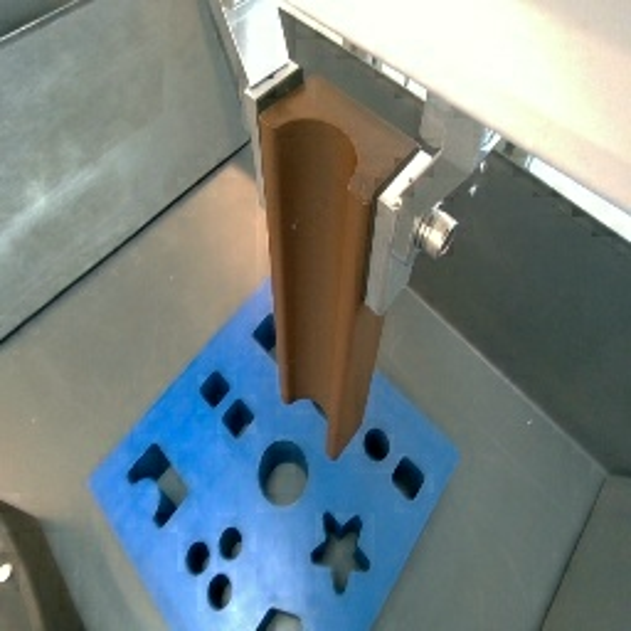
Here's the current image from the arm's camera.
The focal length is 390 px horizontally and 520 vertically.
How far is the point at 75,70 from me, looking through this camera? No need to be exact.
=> From the lens, the point at 75,70 is about 45 cm away.
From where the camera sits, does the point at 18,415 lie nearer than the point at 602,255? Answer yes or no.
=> no
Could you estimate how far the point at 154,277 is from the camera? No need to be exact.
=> The camera is separated from the point at 154,277 by 48 cm.
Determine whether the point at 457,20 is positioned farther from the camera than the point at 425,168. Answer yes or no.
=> no
